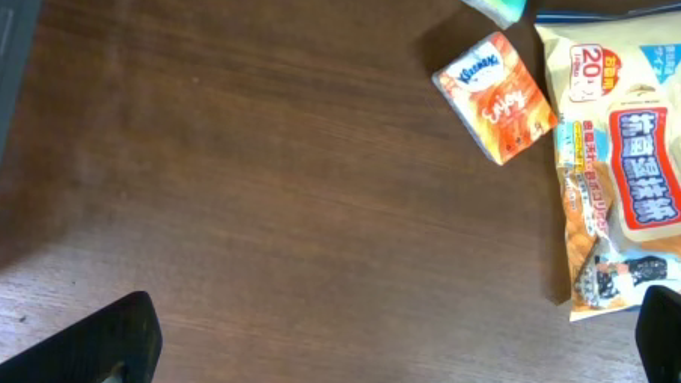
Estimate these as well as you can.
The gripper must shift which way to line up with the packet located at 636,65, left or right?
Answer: right
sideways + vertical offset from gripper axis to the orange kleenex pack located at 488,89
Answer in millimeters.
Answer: right by 57mm, down by 37mm
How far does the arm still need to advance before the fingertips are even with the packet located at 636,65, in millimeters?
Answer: 244mm
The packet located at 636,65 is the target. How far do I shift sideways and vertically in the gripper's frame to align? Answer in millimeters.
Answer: right by 156mm, down by 24mm
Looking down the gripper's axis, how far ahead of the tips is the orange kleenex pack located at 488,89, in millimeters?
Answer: 233mm
